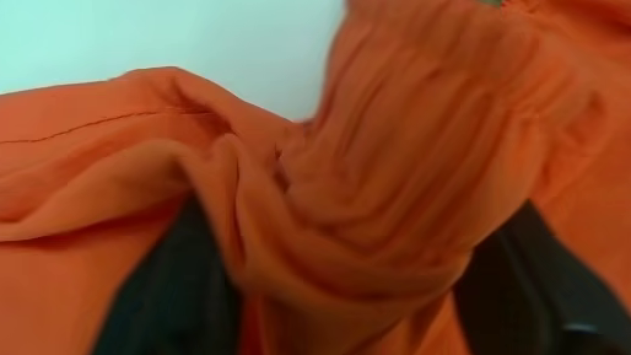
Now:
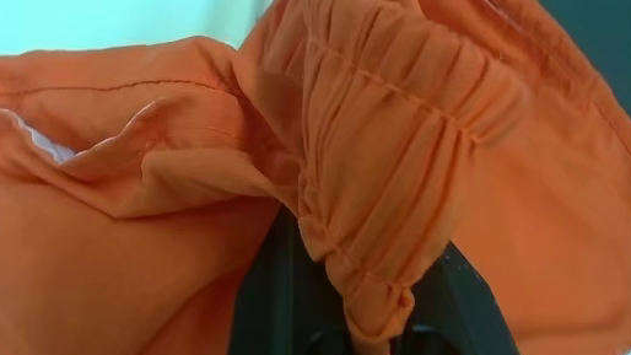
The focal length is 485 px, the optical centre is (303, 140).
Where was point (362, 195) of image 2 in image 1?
moved
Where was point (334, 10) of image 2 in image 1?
moved
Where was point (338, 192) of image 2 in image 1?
moved
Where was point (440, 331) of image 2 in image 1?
on the gripper
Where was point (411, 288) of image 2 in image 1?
on the gripper
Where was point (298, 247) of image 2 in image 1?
on the gripper
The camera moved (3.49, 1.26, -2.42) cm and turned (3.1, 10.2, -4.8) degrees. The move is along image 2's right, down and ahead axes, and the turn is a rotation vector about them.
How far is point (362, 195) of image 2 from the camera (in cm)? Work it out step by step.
Match in image 1: it moved, so can't triangulate
Depth ≈ 6.0 cm
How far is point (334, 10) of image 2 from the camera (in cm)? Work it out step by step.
Match in image 1: it moved, so can't triangulate
Depth ≈ 6.2 cm
